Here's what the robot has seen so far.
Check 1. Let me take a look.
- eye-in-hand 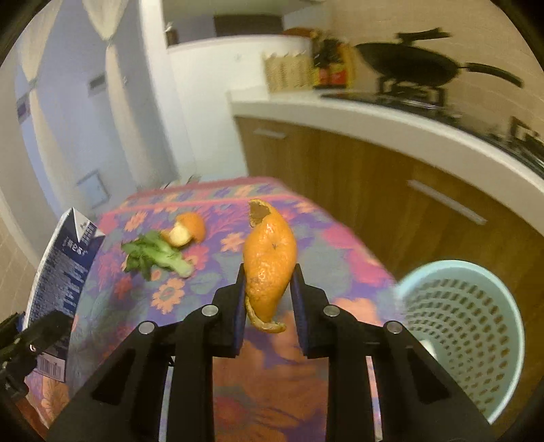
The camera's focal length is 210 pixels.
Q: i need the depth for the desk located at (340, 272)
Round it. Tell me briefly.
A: Approximately 7 inches.
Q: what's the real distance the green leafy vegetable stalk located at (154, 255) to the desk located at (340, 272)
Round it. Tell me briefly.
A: Around 8 inches, point to point.
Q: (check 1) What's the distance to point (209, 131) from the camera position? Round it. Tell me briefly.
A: Close to 26 inches.
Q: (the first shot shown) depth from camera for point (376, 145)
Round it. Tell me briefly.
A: It's roughly 12 inches from the lens.
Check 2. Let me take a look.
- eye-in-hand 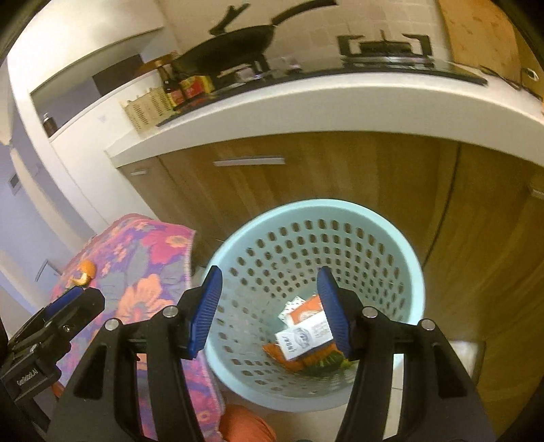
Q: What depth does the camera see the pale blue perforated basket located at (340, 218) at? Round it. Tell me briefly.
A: Looks like 11 inches.
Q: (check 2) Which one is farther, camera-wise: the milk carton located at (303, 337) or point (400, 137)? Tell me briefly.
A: Looks like the milk carton located at (303, 337).
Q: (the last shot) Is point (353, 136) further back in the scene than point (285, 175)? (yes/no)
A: no
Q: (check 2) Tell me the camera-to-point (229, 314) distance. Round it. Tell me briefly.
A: About 11 inches.
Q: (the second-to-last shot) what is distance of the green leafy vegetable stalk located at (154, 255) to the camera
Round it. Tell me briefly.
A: Looks like 9 inches.
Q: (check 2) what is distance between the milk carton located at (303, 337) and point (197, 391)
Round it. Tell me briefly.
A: I'd say 8 inches.
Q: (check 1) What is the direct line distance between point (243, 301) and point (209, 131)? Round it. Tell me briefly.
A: I get 27 inches.
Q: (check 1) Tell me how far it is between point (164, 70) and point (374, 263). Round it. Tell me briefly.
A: About 28 inches.
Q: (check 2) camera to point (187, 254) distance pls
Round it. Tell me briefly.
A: 10 inches or so.
